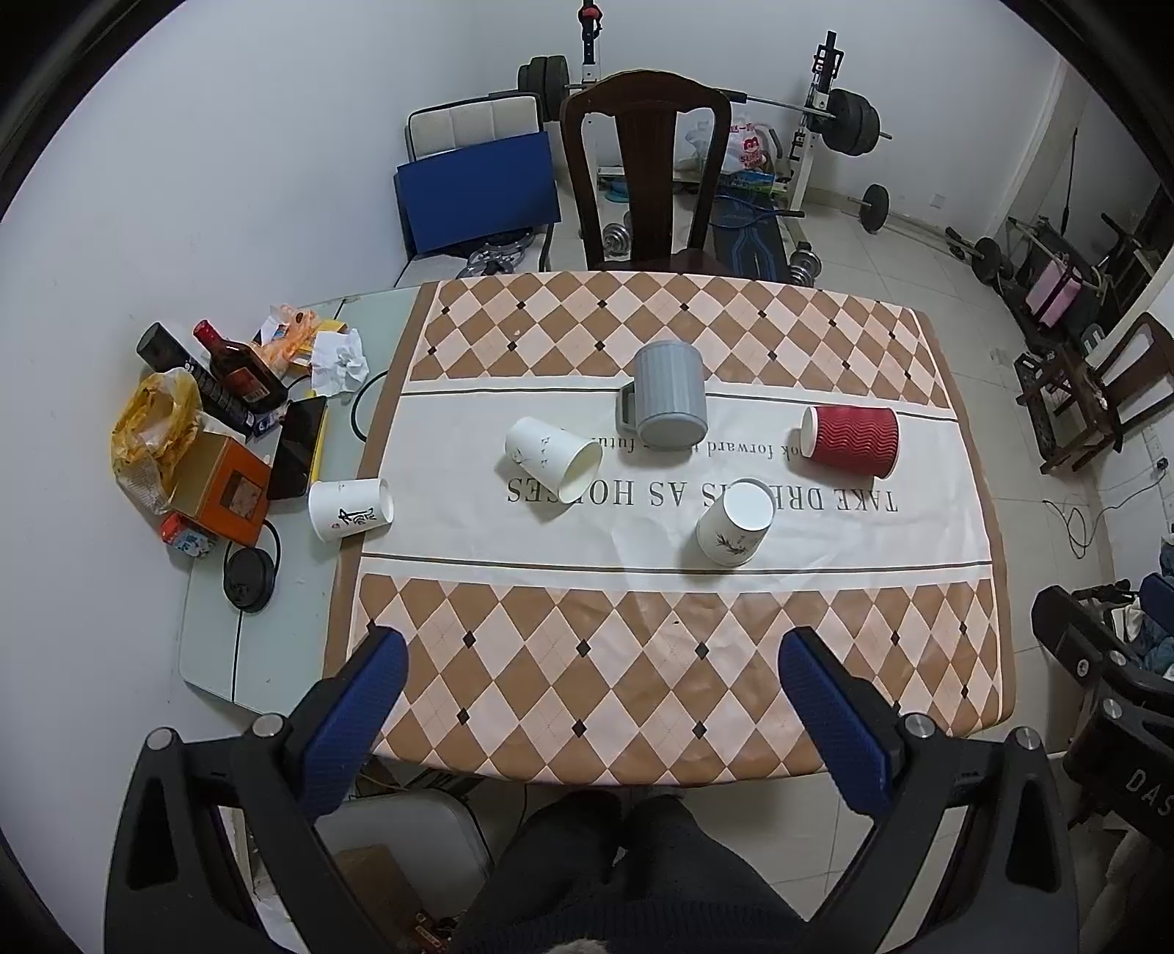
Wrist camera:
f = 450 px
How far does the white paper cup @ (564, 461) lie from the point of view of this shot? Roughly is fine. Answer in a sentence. The white paper cup @ (564, 461) appears at a camera distance of 44 cm.
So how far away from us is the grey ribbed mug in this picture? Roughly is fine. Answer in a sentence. The distance from the camera to the grey ribbed mug is 45 cm.
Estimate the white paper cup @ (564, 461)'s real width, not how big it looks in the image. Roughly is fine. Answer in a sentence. The white paper cup @ (564, 461) measures 6 cm across.
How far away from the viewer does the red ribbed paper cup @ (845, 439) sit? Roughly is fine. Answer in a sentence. Relative to the camera, the red ribbed paper cup @ (845, 439) sits at a depth of 44 cm.
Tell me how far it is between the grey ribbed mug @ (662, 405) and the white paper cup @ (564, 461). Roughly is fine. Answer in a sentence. The actual distance between the grey ribbed mug @ (662, 405) and the white paper cup @ (564, 461) is close to 12 cm.
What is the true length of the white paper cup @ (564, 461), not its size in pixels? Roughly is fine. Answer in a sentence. The real-world length of the white paper cup @ (564, 461) comes to approximately 11 cm.
